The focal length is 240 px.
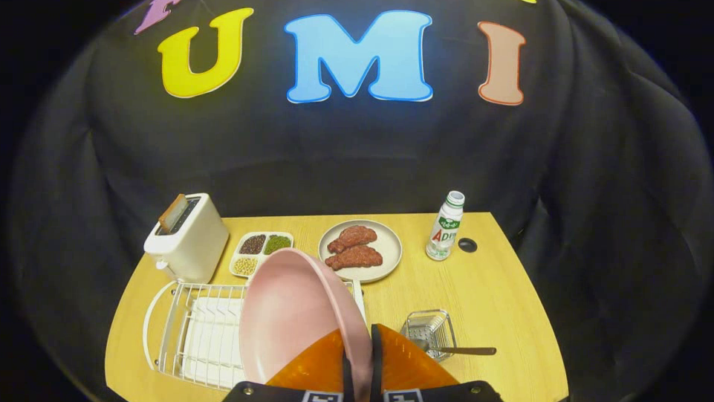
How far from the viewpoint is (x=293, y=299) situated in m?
0.20

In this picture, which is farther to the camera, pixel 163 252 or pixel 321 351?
pixel 163 252

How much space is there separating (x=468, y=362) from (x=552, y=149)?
77.2cm

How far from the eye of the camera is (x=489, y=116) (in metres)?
0.55

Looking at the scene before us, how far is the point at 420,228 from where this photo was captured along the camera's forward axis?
0.66m

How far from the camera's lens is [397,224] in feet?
2.21

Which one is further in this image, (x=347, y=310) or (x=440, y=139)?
(x=440, y=139)

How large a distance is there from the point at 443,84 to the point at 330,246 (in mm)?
530

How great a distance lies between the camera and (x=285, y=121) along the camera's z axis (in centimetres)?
56.9

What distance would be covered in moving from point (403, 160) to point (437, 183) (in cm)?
13.2

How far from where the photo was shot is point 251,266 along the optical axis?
1.721 feet

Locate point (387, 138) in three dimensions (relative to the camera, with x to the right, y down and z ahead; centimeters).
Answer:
(7.5, -18.2, 59.3)

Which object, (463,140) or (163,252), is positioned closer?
(163,252)

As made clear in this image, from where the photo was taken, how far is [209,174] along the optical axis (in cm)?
63.5

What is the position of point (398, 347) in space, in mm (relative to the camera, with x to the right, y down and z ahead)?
(20, 81, 97)

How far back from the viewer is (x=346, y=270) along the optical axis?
0.52 meters

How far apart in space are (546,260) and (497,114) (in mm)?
622

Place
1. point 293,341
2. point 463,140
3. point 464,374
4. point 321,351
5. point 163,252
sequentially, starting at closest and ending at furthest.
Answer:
point 321,351
point 293,341
point 464,374
point 163,252
point 463,140

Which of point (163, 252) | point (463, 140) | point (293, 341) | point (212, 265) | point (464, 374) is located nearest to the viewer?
point (293, 341)

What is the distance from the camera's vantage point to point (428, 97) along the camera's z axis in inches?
20.49

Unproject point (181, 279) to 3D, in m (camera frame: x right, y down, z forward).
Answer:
(-0.409, 0.188, 0.426)

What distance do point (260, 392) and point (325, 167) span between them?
2.038 feet

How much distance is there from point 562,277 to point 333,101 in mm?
965
